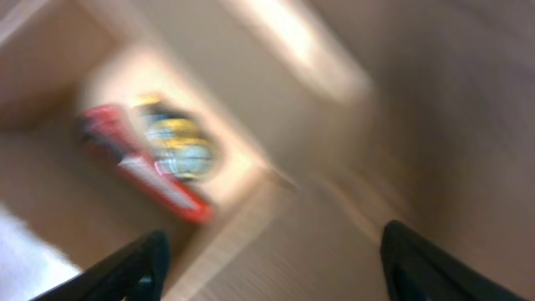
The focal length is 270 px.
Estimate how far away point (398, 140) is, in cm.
28.9
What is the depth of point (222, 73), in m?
0.264
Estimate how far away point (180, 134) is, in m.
0.263
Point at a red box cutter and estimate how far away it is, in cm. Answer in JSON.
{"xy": [109, 142], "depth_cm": 25.6}
